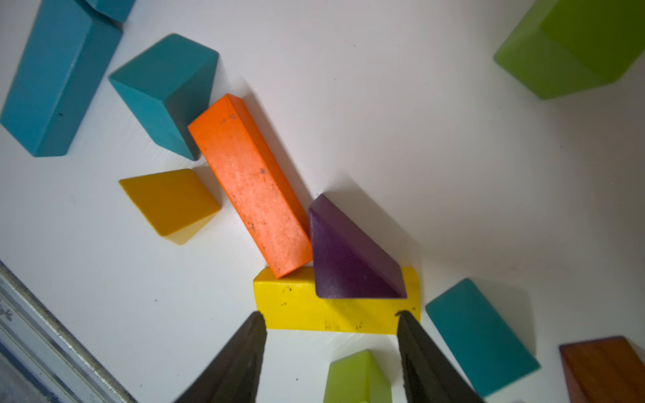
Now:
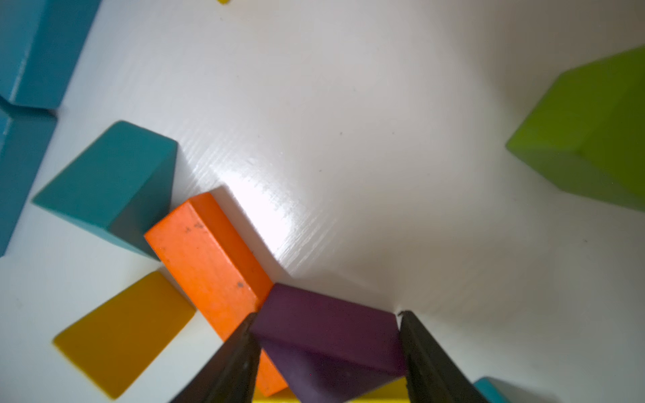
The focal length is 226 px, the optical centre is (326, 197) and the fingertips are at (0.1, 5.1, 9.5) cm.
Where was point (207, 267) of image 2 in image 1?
[237, 153]
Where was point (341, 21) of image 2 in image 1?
out of view
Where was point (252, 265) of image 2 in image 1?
[274, 163]
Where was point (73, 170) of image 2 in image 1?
[137, 62]
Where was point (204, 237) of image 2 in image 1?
[237, 127]
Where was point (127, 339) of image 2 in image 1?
[170, 204]
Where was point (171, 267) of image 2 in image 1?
[207, 153]
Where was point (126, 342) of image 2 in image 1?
[169, 205]
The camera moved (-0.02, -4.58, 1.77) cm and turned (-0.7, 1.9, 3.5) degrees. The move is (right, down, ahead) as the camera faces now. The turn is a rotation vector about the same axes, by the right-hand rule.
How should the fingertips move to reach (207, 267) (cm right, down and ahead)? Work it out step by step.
Same point in image 1: (237, 153)
Lens distortion: small
Corrected for the turn = (237, 153) rotated by (0.7, -1.9, -3.5) degrees = (225, 155)
Parallax in y = 155 - 267 = -112 px
Pixels from centre = 155 - 197 = -42 px
Depth = (focal length * move down - pixels from centre * move ahead) / parallax = (226 * (-4.58) - (-42) * 1.77) / (-112) = (-1035.08 - (-74.34)) / (-112) = -960.74 / (-112) = 8.6 cm
Right of the camera ~ -4.5 cm
Down from the camera ~ 2.5 cm
Offset = (right, down, depth) - fingertips = (-4.5, 2.5, 8.6) - (0.1, 5.1, 9.5) = (-4.6, -2.6, -0.9) cm
Would the fingertips close on that exact spot? no
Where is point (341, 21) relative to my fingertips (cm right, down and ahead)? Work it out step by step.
Same point in image 1: out of view, so can't triangulate
Depth ~ 8.3 cm
Right of the camera ~ 0.5 cm
Down from the camera ~ -6.0 cm
Offset = (right, down, depth) - fingertips = (0.5, -6.0, 8.3) - (0.1, 5.1, 9.5) = (0.4, -11.1, -1.2) cm
Would the fingertips close on that exact spot? no
